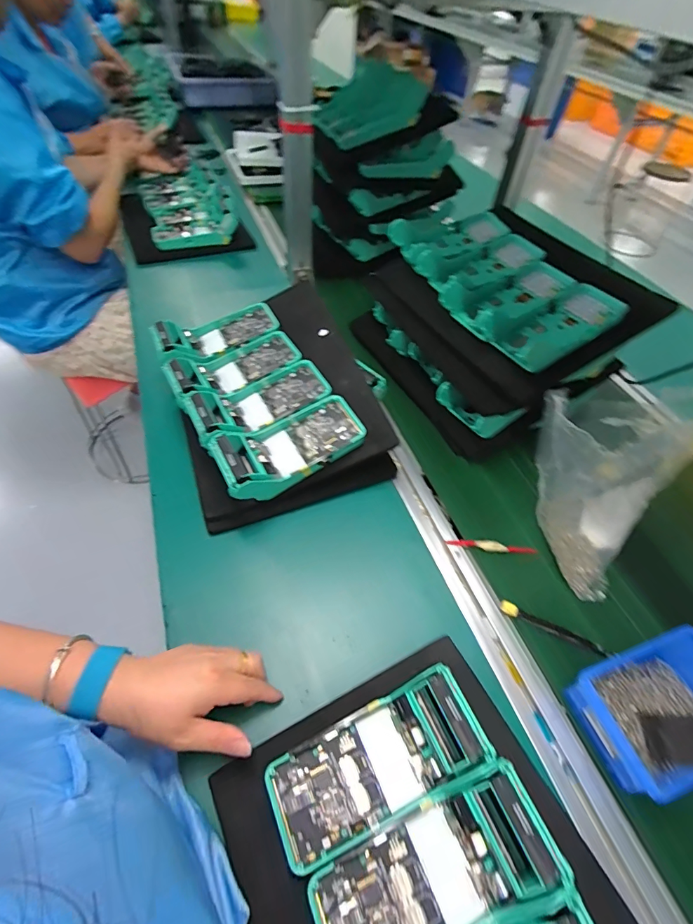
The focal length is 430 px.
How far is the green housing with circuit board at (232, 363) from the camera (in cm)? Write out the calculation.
Edge pixels: (167, 379), (300, 355)
Actual size ≈ 18.6 cm
Apparent size = sqrt((300 - 167)^2 + (379 - 355)^2) = 135 px
Depth = focal length * actual size / apparent size = 430 * 18.6 / 135 = 59.2 cm
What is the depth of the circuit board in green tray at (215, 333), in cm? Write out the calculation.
Edge pixels: (155, 344), (278, 322)
Actual size ≈ 18.4 cm
Apparent size = sqrt((278 - 155)^2 + (344 - 322)^2) = 125 px
Depth = focal length * actual size / apparent size = 430 * 18.4 / 125 = 63.3 cm
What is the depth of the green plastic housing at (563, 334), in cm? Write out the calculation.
Edge pixels: (517, 364), (610, 296)
Actual size ≈ 14.6 cm
Apparent size = sqrt((610 - 517)^2 + (364 - 296)^2) = 115 px
Depth = focal length * actual size / apparent size = 430 * 14.6 / 115 = 54.6 cm
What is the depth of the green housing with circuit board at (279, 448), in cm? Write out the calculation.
Edge pixels: (219, 472), (365, 427)
Actual size ≈ 18.3 cm
Apparent size = sqrt((365 - 219)^2 + (472 - 427)^2) = 153 px
Depth = focal length * actual size / apparent size = 430 * 18.3 / 153 = 51.4 cm
